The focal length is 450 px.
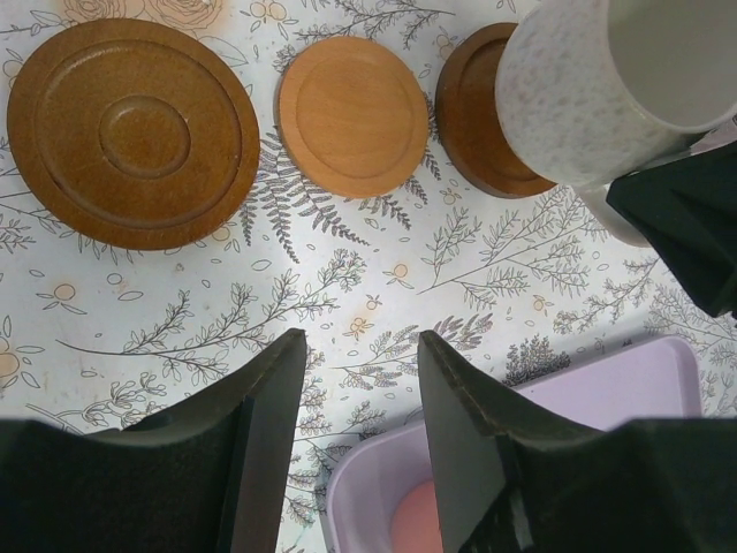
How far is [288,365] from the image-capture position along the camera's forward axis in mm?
122

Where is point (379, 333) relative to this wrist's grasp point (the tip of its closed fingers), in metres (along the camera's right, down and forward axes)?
(0.008, 0.012, 0.121)

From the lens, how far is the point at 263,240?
0.245 meters

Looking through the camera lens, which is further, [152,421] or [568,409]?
[568,409]

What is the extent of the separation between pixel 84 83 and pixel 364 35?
0.488 feet

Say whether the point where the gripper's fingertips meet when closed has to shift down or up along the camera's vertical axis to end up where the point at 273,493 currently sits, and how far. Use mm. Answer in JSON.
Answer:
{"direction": "down", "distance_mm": 31}

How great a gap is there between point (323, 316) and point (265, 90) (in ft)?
0.419

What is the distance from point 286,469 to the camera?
0.121 meters

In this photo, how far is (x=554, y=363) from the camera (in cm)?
31.8

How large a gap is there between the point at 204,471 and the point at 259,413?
0.029m

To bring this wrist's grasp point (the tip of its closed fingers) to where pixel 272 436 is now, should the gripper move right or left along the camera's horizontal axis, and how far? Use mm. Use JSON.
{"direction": "left", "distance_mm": 19}

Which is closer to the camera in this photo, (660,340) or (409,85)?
(409,85)

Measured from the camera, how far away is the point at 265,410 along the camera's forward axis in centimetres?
9.6

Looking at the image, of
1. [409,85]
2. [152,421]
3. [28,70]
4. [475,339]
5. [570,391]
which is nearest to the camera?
[152,421]

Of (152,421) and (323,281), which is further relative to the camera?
(323,281)

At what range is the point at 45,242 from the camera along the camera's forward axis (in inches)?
8.28

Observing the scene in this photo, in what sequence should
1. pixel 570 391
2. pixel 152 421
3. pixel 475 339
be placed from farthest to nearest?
pixel 570 391, pixel 475 339, pixel 152 421

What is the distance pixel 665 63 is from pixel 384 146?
0.144 metres

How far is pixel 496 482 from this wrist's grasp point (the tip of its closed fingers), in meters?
0.089

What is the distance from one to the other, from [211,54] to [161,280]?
0.116 meters

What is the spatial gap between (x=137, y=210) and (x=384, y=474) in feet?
0.663

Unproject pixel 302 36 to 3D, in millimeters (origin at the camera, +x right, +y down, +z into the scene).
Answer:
(-38, -137, 247)

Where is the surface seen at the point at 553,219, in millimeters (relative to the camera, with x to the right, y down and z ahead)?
(127, -44, 311)

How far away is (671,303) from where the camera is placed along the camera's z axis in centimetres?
35.5

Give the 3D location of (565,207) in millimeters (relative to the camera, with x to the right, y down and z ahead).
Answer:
(137, -53, 314)

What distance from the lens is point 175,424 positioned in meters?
0.074

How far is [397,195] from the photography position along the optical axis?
271 millimetres
